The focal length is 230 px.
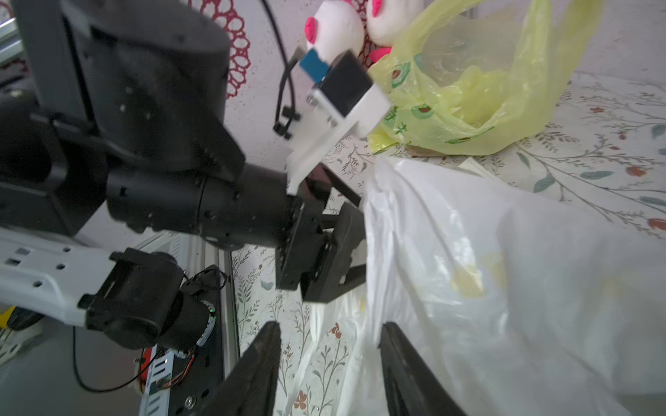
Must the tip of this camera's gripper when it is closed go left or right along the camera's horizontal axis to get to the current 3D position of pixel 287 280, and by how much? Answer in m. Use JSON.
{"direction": "left", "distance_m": 0.030}

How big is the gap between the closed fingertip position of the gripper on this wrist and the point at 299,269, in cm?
6.9

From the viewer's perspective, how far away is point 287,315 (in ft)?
1.055

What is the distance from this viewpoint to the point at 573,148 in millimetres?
328

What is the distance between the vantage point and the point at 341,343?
275 mm

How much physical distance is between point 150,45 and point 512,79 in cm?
32.3

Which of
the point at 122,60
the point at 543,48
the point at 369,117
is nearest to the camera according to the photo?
the point at 122,60

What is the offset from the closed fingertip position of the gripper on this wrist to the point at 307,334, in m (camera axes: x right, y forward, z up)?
(-0.030, 0.201, -0.104)

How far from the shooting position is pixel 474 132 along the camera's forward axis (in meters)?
0.291

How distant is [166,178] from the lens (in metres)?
0.130

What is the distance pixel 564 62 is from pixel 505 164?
0.127m

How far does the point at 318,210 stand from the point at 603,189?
36.0 cm

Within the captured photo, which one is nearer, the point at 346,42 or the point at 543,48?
the point at 543,48

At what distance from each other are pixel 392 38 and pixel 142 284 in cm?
54.3

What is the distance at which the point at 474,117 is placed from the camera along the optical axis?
0.333 meters

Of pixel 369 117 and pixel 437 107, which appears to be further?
pixel 437 107

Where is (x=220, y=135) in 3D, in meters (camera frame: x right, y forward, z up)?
(-0.050, 0.106, 0.029)

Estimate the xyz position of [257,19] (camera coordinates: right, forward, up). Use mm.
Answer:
(-135, 434, 321)

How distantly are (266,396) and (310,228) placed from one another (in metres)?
0.089

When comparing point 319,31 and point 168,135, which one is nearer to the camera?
point 168,135

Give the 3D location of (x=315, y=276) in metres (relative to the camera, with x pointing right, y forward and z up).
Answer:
(-0.010, 0.161, -0.047)

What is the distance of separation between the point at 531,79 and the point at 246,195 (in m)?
0.303

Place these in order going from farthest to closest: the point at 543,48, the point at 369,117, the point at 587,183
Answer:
the point at 587,183 → the point at 543,48 → the point at 369,117

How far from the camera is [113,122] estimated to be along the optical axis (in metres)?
0.100

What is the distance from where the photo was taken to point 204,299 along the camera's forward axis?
374 mm

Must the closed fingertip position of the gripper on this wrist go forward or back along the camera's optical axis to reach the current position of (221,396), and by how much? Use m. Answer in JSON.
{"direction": "back", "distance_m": 0.035}

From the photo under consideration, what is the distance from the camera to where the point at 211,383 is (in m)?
0.291
